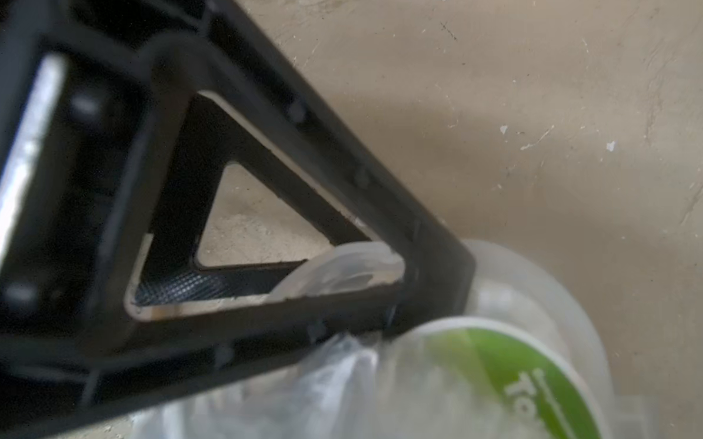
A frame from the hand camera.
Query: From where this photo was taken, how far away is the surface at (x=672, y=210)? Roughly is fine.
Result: 8 in or so.
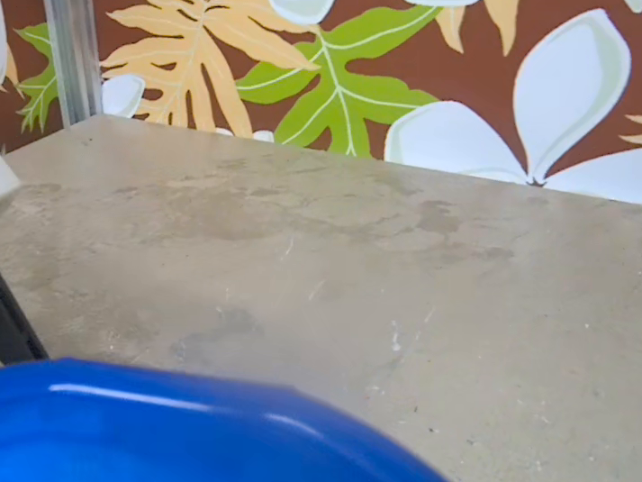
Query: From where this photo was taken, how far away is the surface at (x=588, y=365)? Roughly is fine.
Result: 13 in or so.
